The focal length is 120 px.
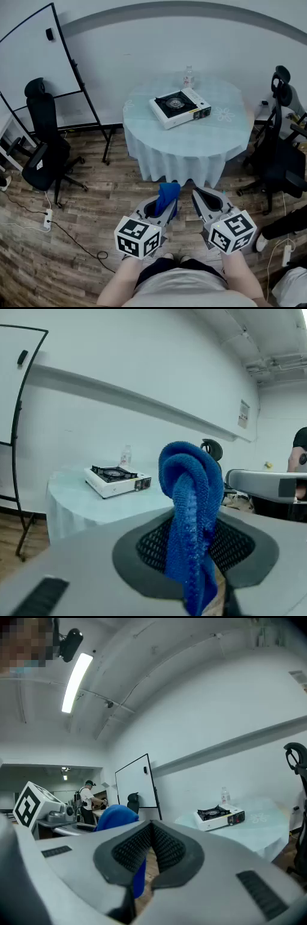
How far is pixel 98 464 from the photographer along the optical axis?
1.147 metres

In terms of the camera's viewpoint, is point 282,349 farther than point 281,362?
No

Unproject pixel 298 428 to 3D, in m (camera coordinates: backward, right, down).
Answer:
(-1.271, 2.753, -0.591)

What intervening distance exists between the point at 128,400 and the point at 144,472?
2.534 feet

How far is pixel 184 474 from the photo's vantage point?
8.9cm

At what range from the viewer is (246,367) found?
1.654 m

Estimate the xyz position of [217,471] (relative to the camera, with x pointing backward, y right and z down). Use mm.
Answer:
(-81, 45, 7)

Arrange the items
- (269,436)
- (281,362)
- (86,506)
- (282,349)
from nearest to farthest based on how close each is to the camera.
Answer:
(86,506), (282,349), (281,362), (269,436)

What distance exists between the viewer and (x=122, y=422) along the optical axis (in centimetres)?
129.6

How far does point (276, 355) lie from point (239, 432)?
1.733 m

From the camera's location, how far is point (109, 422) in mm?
1248

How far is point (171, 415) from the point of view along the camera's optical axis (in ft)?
4.888

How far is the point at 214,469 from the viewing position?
81mm

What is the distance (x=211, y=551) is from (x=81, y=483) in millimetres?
797

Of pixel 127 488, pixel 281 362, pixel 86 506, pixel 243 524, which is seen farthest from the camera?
pixel 281 362

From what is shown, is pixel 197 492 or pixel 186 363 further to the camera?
pixel 186 363

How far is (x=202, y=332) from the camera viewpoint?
113.3 centimetres

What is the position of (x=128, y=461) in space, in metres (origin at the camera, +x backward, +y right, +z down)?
(-1.017, -0.199, -0.008)

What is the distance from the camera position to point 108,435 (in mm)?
1282

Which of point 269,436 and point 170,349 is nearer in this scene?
point 170,349

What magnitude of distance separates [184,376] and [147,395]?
575 millimetres

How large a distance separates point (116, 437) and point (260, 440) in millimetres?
2916

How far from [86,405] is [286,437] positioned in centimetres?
333.3
